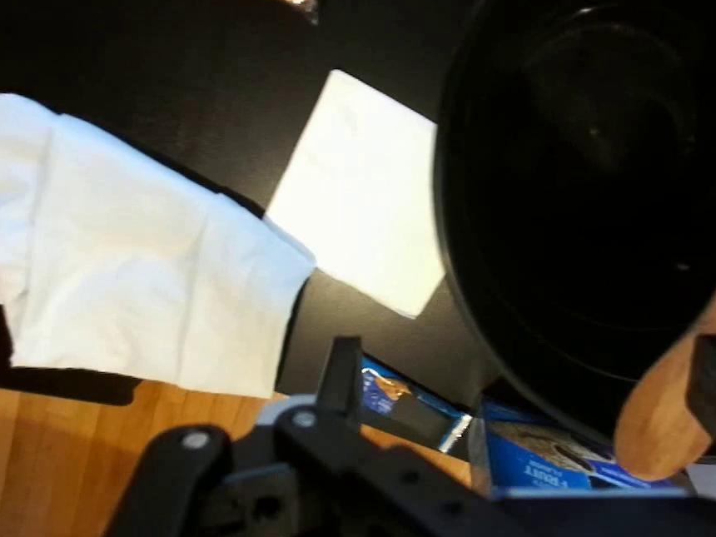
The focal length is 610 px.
How far do you reckon the folded white fabric cloth @ x=121, y=256 is from pixel x=337, y=44? Give it in mm. -> About 268 mm.
I'd like to know the distance between the black counter @ x=211, y=87 and pixel x=111, y=428. Give it in mm. -> About 1272 mm.
does pixel x=26, y=43 sit further than 1000 mm away from the lens
(yes/no) -> No.
How distant is pixel x=53, y=221 from pixel x=488, y=335? Give it in mm. -> About 430 mm.
quick q: pixel x=53, y=221 farther from cam than pixel x=111, y=428? (yes/no) -> No.
Which sits in front relative to the camera, pixel x=73, y=451 or pixel x=337, y=44? -> Pixel x=337, y=44.
Which one's nearer, pixel x=488, y=335 or the black counter @ x=211, y=87? -> Pixel x=488, y=335.
